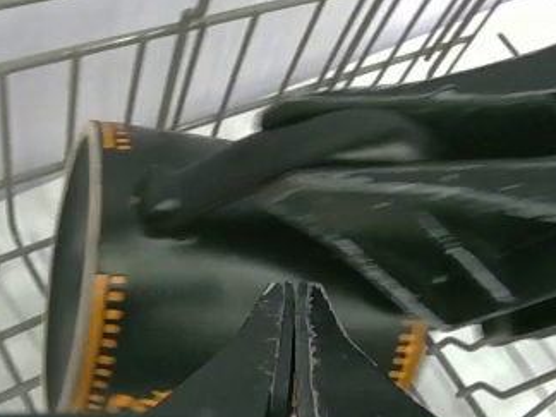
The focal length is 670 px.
I'd like the distance from the camera to the point at (532, 129). Give it in centimeters.

18.4 centimetres.

Quick sanity check: the point at (345, 349) more than 6.2 centimetres out from the camera?

Yes.

Which is closer: the point at (433, 359), the point at (132, 62)?

The point at (132, 62).

